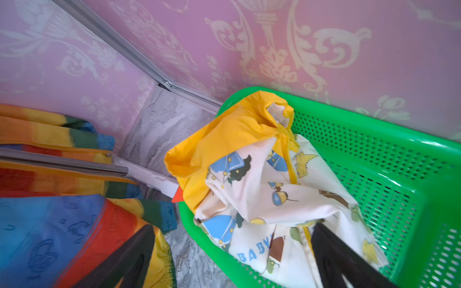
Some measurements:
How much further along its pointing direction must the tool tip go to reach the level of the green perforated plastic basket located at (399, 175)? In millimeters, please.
136 millimeters.

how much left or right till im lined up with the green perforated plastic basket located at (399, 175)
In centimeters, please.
25 centimeters to the right.

